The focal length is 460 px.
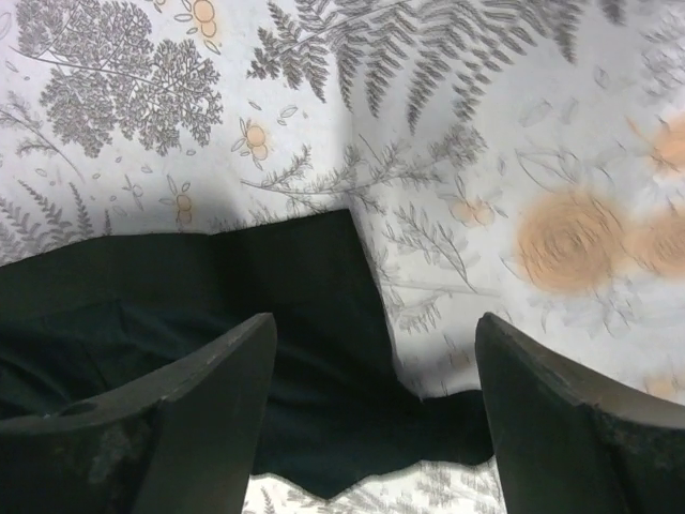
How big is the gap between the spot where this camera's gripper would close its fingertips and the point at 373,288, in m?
0.08

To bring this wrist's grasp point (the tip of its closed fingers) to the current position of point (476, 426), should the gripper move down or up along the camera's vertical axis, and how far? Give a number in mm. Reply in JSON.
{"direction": "down", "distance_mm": 64}

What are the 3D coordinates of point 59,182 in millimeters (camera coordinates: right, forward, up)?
(-171, 291, 45)

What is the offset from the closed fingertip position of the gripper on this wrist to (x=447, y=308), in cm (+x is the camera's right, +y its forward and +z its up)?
(4.1, 7.2, -0.5)

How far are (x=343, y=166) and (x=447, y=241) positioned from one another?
0.197 feet

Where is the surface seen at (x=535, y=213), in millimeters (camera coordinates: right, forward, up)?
(82, 191, 18)

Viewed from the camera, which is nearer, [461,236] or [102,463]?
[102,463]

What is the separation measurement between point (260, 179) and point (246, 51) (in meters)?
0.06

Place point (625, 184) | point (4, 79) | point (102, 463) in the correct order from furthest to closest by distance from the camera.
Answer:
point (4, 79), point (625, 184), point (102, 463)

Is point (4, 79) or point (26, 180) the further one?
point (26, 180)

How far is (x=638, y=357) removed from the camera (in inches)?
7.62

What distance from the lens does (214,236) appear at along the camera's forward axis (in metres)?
0.26

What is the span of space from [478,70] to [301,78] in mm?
79

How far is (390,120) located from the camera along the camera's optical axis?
0.20 meters

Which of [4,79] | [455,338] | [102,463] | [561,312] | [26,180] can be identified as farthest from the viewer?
[26,180]

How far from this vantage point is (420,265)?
0.22 m

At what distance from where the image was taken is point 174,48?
0.759ft

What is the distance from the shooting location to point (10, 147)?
297 mm

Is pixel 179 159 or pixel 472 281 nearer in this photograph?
pixel 472 281

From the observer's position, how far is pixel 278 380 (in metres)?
0.24

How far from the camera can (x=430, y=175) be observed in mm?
203

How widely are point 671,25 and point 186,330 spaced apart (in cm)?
24.9

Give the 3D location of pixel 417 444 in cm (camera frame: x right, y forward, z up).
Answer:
(3.9, 23.3, -9.6)

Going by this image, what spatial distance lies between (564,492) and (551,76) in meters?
0.15

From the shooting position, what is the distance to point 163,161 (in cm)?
25.7

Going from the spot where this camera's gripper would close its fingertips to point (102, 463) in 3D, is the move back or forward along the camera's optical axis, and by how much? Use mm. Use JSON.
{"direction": "back", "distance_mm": 90}

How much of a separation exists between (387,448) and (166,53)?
227 mm
